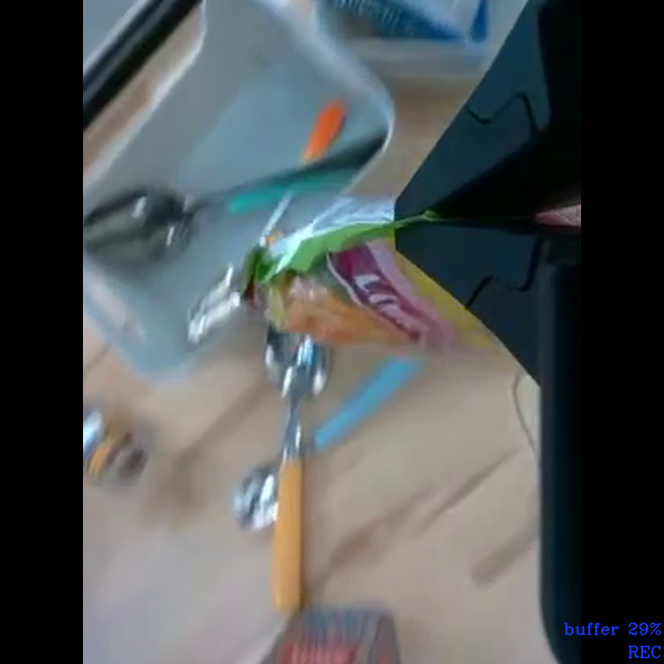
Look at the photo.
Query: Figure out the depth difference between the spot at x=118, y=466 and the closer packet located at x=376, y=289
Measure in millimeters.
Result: 250 mm
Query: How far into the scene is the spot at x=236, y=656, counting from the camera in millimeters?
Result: 383 mm
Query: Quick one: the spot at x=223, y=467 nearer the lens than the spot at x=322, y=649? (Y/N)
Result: N
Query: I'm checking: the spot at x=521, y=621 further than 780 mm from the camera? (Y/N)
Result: N
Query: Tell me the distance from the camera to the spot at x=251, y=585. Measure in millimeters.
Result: 378 mm
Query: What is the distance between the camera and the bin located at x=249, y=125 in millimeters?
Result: 361 mm
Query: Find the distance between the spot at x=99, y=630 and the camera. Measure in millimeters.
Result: 415 mm
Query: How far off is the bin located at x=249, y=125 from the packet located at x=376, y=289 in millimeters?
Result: 284 mm
